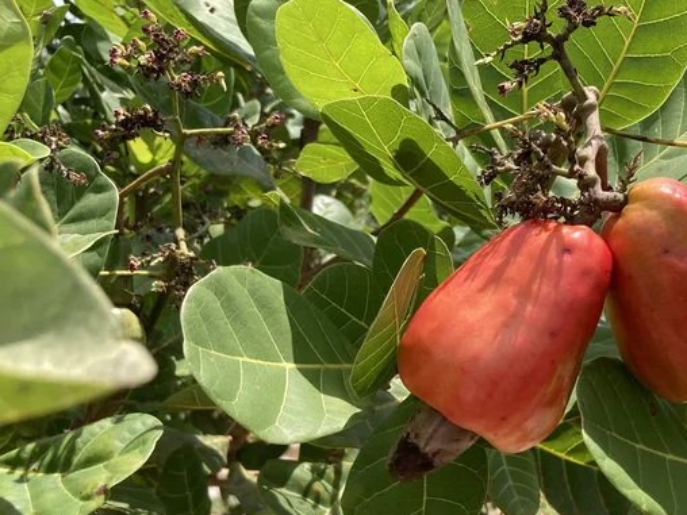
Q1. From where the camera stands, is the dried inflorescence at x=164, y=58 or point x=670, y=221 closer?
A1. Point x=670, y=221

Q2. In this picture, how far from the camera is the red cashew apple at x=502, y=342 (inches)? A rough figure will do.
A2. 14 inches

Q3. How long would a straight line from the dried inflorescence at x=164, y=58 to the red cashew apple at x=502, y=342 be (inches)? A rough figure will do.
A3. 8 inches

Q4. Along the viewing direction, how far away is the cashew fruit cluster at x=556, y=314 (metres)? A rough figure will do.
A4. 0.36 metres

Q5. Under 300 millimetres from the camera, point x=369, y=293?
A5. No

